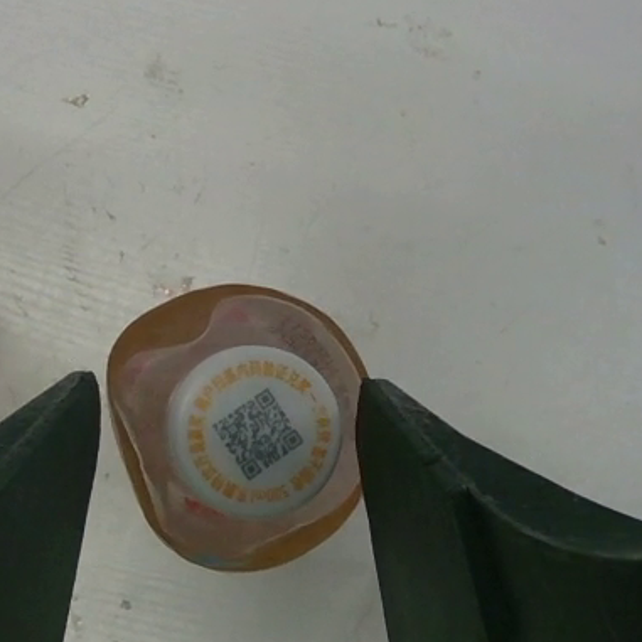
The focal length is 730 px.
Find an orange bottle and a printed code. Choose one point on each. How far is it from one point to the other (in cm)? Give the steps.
Orange bottle: pixel (233, 364), depth ≈ 12.7 cm
Printed code: pixel (258, 432), depth ≈ 12.3 cm
Gap across the image ≈ 1.2 cm
Depth gap = 12.7 − 12.3 = 0.4 cm
Distance = √(gap across the image² + depth gap²) = √(1.2² + 0.4²) = 1.3 cm
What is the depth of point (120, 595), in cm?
29.3
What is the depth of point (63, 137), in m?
0.32
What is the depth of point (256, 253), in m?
0.31
